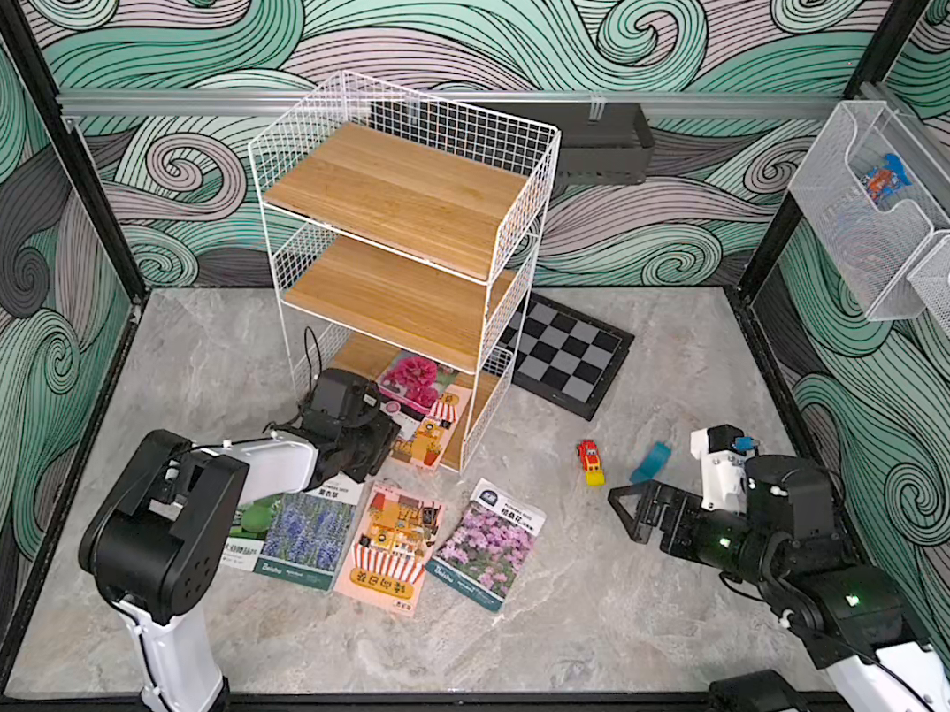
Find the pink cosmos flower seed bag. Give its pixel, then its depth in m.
(486, 549), 0.902 m
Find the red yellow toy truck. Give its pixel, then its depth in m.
(588, 452), 0.978 m
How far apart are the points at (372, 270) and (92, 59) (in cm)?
51.7
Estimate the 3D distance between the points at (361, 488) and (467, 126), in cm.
53.5
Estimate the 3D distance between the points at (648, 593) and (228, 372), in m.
0.744
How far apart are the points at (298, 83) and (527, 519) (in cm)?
72.8
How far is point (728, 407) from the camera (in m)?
1.069
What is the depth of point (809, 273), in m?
1.098
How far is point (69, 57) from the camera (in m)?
0.939
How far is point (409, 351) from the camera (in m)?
0.831
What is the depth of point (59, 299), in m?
1.023
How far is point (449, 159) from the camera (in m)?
0.822
